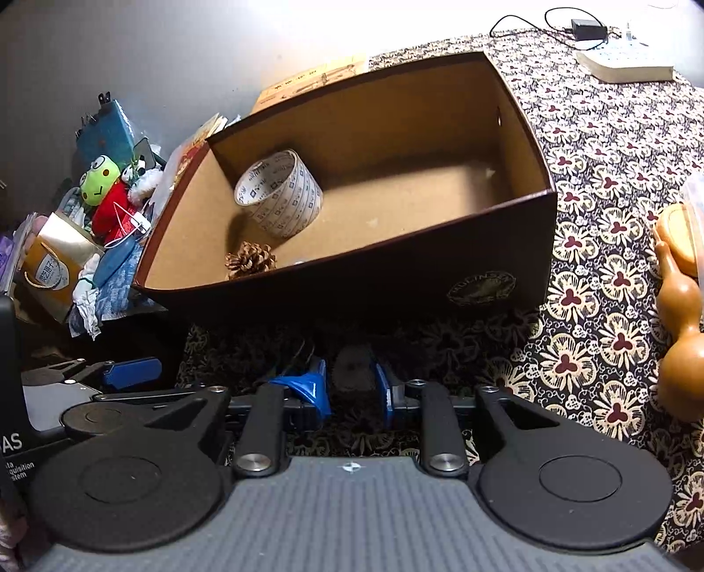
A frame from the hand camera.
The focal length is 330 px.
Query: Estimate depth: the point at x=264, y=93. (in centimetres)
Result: 59.7
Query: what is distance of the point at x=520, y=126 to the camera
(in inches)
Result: 6.6
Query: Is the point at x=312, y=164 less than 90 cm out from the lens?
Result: yes
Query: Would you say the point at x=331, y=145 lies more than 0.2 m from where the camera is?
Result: yes
